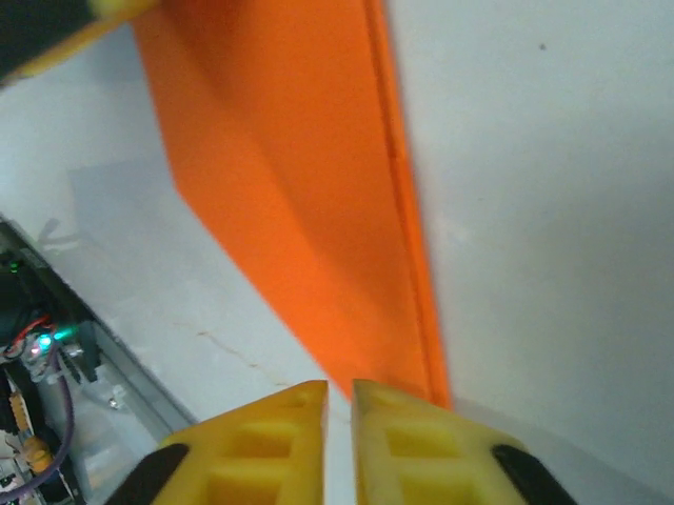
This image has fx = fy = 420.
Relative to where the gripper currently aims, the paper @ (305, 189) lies 0.9 centimetres left and 4.0 centimetres up.
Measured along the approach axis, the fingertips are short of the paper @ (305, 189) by 2.9 centimetres.
